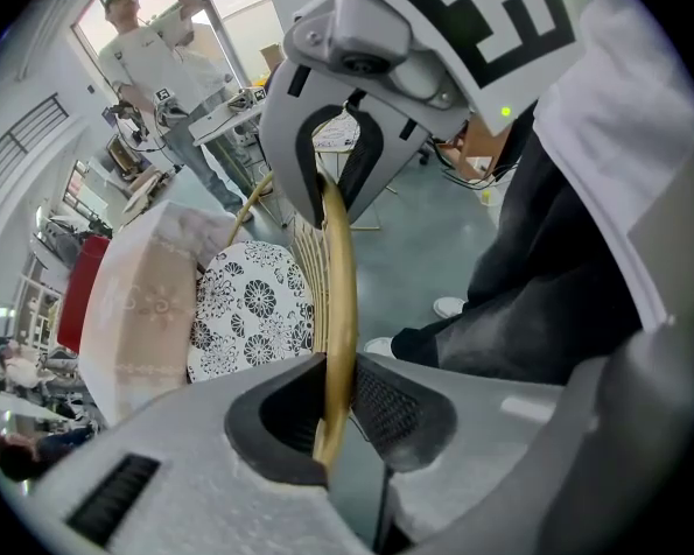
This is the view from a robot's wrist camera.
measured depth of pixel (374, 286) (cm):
84.6
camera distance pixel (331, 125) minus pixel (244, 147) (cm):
-105.5
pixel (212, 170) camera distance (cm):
92.8
